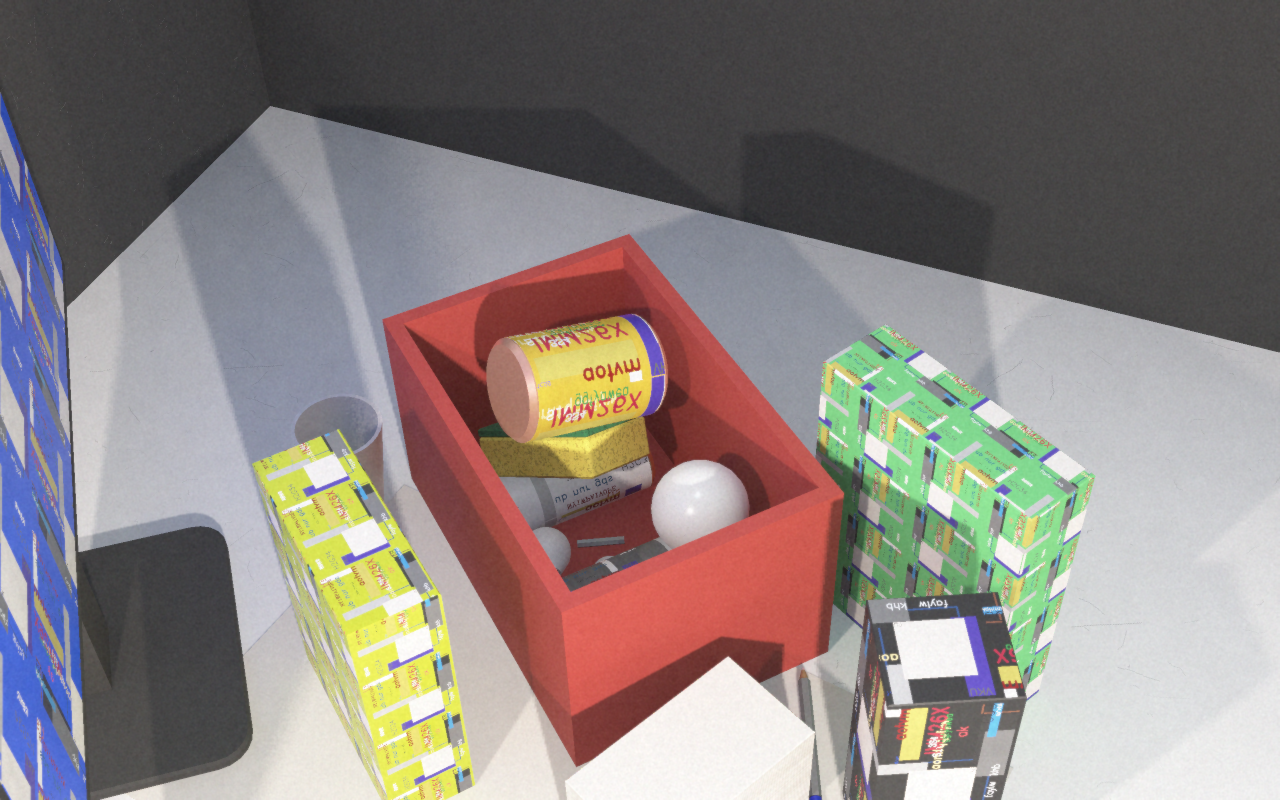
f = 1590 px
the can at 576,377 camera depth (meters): 1.08
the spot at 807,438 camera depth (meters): 1.29
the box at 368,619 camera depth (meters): 0.91
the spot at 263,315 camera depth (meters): 1.41
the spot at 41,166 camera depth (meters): 1.35
